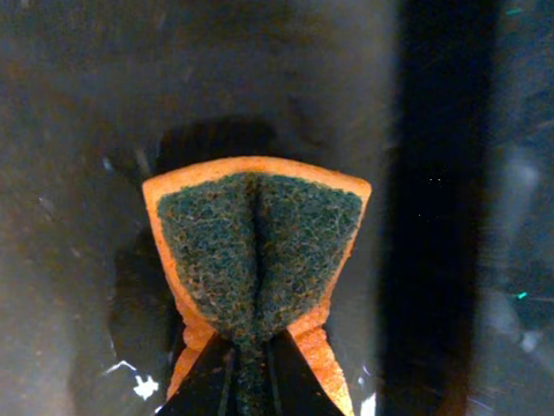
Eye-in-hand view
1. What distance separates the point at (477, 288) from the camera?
It's 12.8 cm away.
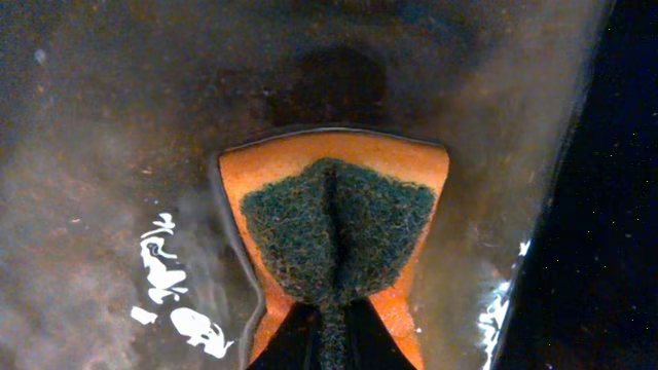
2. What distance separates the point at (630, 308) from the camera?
It's 7.5 cm away.
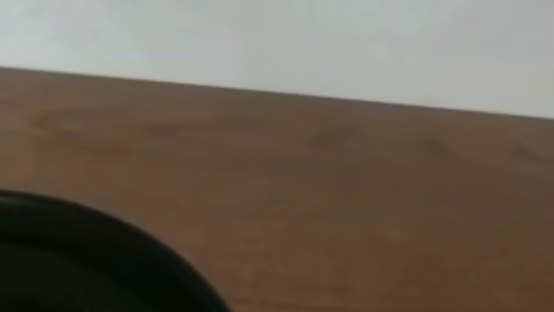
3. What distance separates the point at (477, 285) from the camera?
It's 39.9 cm away.
